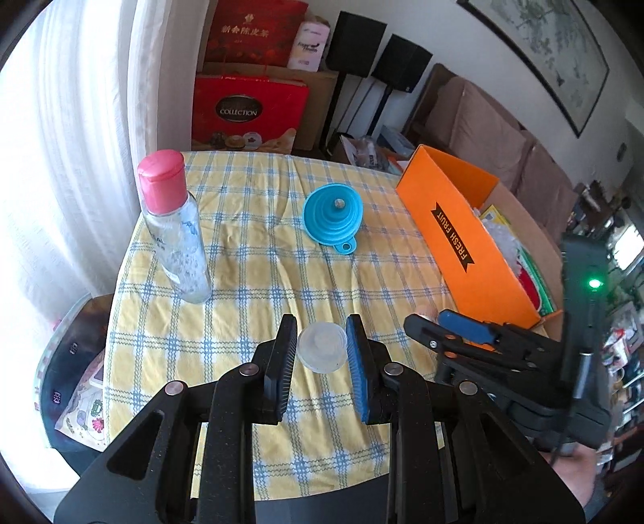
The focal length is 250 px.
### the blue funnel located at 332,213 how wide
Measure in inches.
2.4 inches

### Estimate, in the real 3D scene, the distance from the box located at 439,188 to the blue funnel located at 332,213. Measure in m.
0.144 metres

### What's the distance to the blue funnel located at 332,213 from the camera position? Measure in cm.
29.2 centimetres

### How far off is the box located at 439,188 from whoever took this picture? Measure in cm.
28.5 centimetres

